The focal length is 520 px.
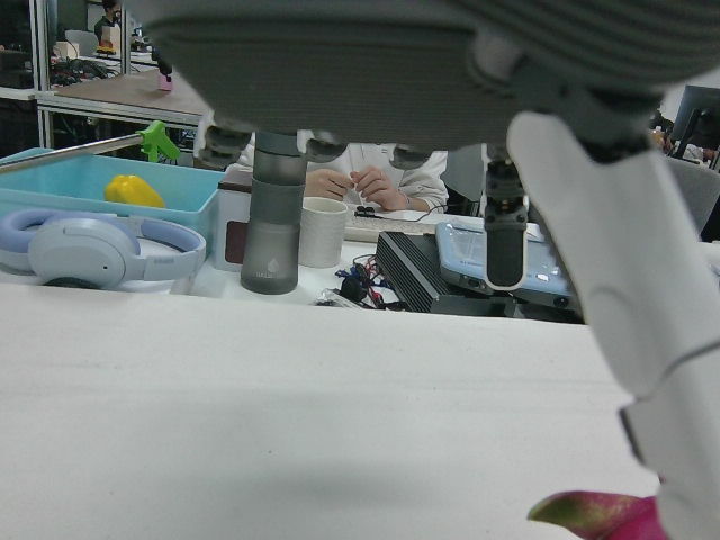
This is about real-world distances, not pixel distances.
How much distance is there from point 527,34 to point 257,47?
0.132 ft

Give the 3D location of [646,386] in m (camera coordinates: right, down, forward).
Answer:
(0.043, 0.018, 0.079)

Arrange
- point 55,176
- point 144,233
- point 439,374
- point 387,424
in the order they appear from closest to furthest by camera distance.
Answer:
point 387,424 < point 439,374 < point 144,233 < point 55,176

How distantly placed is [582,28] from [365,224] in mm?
934

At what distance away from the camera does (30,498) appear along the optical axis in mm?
275

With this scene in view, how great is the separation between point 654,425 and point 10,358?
1.401 ft

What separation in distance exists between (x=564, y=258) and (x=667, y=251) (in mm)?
15

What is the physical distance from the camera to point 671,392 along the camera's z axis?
77 mm

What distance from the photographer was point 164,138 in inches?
42.17

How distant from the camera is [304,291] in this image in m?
0.742

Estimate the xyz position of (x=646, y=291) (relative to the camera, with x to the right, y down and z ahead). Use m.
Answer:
(0.041, 0.003, 0.075)

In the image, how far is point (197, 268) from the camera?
576mm

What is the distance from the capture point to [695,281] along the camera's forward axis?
0.242 ft

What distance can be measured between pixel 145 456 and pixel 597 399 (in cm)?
35.7

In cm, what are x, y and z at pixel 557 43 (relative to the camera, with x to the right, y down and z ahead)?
(2.5, -2.8, 6.5)

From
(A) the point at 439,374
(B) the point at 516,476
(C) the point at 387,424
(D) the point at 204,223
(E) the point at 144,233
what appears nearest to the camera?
(B) the point at 516,476

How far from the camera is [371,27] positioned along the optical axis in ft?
0.251

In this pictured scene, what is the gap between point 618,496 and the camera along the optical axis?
0.729ft

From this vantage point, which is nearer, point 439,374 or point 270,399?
point 270,399

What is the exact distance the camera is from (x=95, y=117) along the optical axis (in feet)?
6.881

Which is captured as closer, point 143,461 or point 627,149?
point 627,149

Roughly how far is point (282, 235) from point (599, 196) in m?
0.636

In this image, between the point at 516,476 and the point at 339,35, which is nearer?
the point at 339,35
